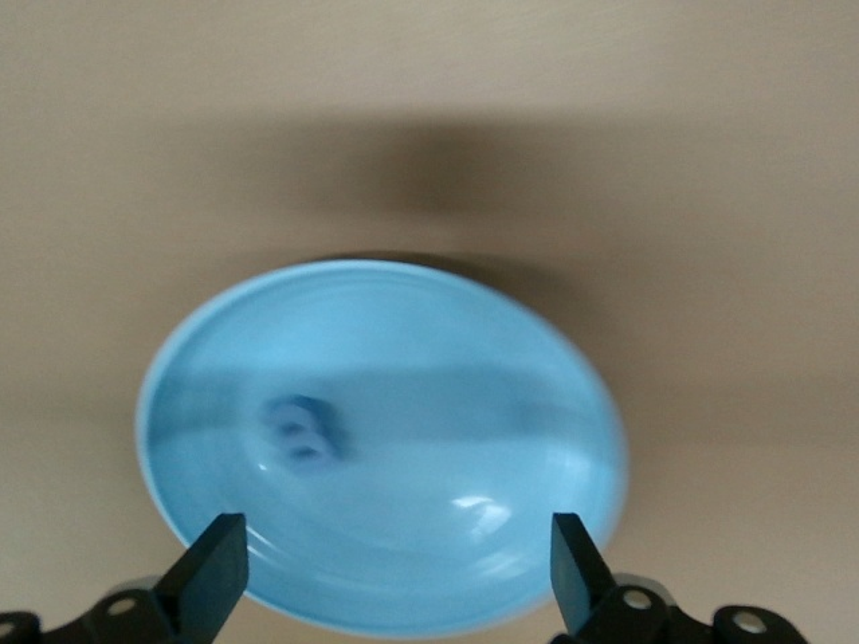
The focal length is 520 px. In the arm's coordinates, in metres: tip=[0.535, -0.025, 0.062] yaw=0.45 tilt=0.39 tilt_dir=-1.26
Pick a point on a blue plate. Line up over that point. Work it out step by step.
Blue plate: at (383, 444)
Where the gripper would land: (417, 403)
Error right in the picture ~ -0.015 m
Error up in the picture ~ -0.023 m
Picture right, in the arm's axes = (cos(yaw), sin(yaw)) = (cos(0.45), sin(0.45)) = (0.900, 0.435)
Picture up, in the arm's axes = (-sin(yaw), cos(yaw)) = (-0.435, 0.900)
Move = error right * picture right + error up * picture up = -0.015 * (0.900, 0.435) + (-0.023) * (-0.435, 0.900) = (-0.003, -0.027) m
Goal = tip + move = (0.535, -0.025) + (-0.003, -0.027) = (0.532, -0.052) m
Distance to move = sqrt((-0.003)**2 + (-0.027)**2) = 0.027 m
Lined up already (within 0.02 m)? 0.027 >= 0.02, so no
